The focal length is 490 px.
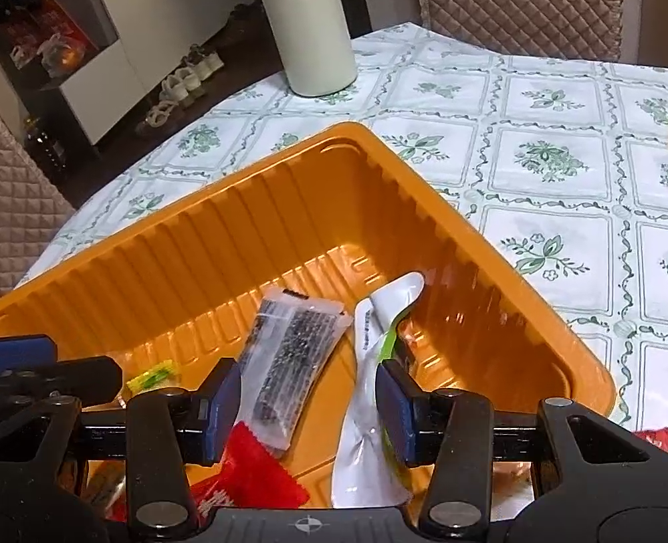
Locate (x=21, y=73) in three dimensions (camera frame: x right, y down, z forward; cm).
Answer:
(-138.6, -87.4, 177.9)

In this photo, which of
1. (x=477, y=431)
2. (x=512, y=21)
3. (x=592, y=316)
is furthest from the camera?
(x=512, y=21)

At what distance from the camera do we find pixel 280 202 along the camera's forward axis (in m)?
0.282

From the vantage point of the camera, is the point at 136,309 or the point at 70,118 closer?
the point at 136,309

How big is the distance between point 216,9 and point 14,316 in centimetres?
263.6

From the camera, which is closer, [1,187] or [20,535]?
[20,535]

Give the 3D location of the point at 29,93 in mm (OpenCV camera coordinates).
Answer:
(-1312, -760, 1770)

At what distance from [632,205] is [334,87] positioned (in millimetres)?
281

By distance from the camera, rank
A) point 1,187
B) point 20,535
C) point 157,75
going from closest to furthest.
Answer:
1. point 20,535
2. point 1,187
3. point 157,75

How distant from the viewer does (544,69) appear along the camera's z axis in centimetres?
40.0

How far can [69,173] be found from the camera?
1942 millimetres

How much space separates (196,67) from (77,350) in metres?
2.259

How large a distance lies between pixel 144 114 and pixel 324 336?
2.245 metres

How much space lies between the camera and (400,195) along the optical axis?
0.240 meters

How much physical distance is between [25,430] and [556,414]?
96 millimetres

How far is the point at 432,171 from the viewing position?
339mm

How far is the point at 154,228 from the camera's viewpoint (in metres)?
0.265

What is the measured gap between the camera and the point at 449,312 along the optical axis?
229 mm

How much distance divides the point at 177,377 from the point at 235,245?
0.083 metres

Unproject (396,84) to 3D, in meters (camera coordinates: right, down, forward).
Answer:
(0.057, -0.165, 0.422)

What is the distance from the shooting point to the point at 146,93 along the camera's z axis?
210.4cm

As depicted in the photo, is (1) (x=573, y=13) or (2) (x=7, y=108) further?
(2) (x=7, y=108)

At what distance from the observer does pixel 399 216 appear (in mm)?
248
